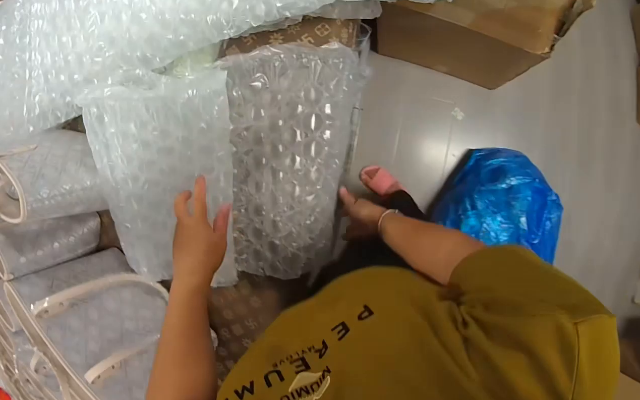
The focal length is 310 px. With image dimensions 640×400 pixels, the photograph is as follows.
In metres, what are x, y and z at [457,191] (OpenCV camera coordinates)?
(0.492, -0.023, 1.029)

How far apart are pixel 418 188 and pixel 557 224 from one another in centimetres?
61.4

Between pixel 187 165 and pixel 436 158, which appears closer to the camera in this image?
pixel 187 165

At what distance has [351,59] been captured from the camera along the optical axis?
0.418 meters

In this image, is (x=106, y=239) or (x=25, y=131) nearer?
(x=25, y=131)

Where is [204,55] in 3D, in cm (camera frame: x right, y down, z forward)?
(-17.7, -22.9, 42.7)

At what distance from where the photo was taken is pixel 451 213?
100.9 cm

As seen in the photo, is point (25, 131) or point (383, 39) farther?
point (383, 39)

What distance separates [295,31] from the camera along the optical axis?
412mm

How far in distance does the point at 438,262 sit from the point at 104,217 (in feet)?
2.132

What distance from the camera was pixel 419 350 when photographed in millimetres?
192

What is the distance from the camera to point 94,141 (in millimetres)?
349

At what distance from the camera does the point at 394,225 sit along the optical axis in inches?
19.47

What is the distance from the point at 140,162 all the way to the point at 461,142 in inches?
45.95

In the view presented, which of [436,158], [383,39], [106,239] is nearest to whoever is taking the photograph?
[106,239]

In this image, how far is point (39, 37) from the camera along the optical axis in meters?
0.298

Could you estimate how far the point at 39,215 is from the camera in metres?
0.282

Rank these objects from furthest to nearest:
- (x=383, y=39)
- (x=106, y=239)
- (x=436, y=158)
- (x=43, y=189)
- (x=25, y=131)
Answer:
(x=436, y=158), (x=383, y=39), (x=106, y=239), (x=25, y=131), (x=43, y=189)

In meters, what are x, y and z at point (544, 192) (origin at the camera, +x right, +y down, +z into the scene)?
(0.782, -0.008, 0.864)

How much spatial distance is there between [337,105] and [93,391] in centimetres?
54.3

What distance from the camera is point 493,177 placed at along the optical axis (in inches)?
37.52

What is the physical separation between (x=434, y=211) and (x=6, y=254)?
1.202 meters

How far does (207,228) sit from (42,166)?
26.7cm
